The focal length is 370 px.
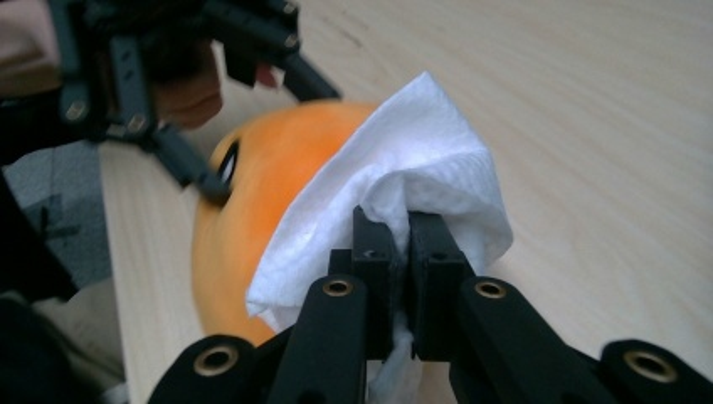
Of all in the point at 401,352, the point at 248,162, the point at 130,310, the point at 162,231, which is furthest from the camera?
the point at 162,231

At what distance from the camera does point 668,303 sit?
0.18 metres

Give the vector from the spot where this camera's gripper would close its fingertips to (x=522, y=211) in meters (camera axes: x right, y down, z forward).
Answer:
(0.092, -0.001, 0.110)

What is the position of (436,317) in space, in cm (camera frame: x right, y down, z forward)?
(1.6, 2.3, 7.4)

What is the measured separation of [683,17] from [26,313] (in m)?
0.62

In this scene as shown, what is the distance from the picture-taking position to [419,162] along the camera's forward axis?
92 millimetres

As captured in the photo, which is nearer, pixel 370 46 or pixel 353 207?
pixel 353 207

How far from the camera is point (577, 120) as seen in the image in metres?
0.27

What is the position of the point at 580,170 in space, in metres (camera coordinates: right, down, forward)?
(0.146, -0.020, 0.237)

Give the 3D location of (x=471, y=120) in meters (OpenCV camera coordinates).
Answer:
(0.089, -0.062, 0.280)

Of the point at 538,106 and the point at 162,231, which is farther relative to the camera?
the point at 538,106

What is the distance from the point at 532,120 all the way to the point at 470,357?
0.25 meters

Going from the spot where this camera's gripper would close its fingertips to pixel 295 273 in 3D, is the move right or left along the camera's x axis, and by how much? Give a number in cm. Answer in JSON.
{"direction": "left", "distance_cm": 2.3}

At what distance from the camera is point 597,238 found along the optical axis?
205 millimetres

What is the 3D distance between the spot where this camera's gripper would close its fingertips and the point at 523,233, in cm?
13.5

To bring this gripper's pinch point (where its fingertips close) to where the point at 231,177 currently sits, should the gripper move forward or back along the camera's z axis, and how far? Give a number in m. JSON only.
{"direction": "forward", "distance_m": 0.027}

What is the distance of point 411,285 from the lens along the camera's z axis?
81mm

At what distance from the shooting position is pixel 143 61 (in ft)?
0.52

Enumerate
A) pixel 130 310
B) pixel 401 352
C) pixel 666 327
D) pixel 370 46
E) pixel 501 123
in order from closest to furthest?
pixel 401 352, pixel 666 327, pixel 130 310, pixel 501 123, pixel 370 46

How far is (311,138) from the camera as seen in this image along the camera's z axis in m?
0.12

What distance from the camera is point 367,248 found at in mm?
76

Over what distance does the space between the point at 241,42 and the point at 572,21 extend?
33.6 cm

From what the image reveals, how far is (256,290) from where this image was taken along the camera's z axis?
8.6cm

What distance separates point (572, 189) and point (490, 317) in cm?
20.4

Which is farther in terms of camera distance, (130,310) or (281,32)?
(130,310)

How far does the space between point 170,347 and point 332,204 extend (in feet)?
0.52
